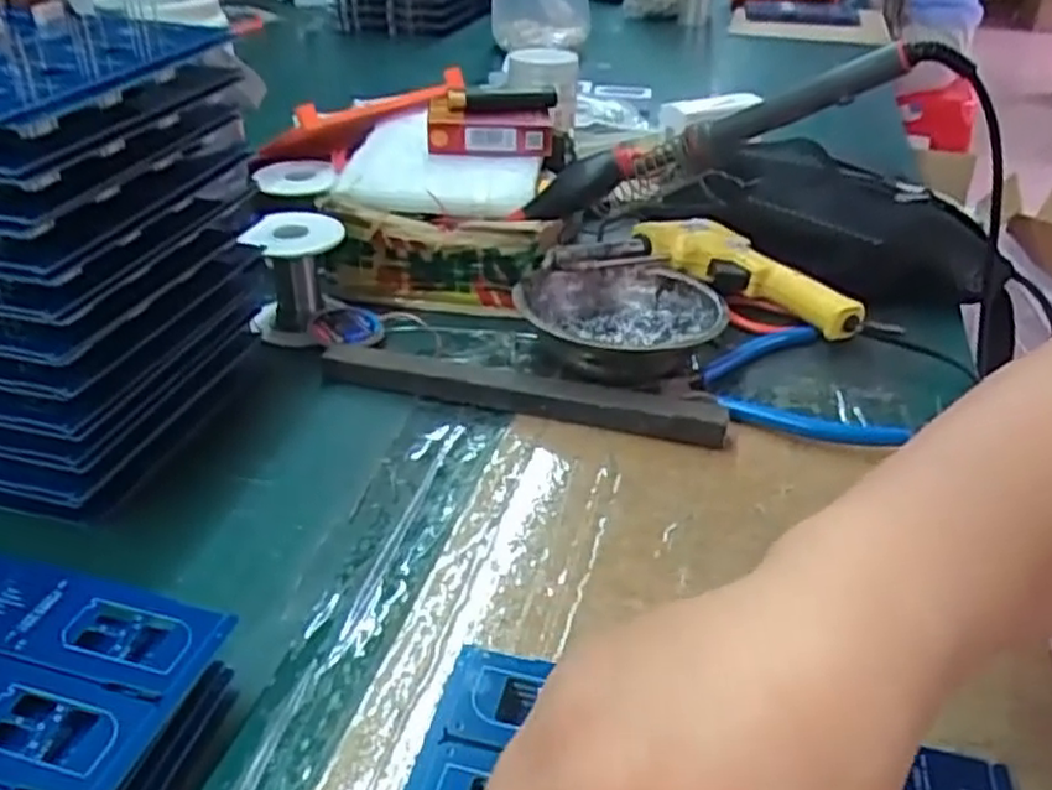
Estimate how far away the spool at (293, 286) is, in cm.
55.7
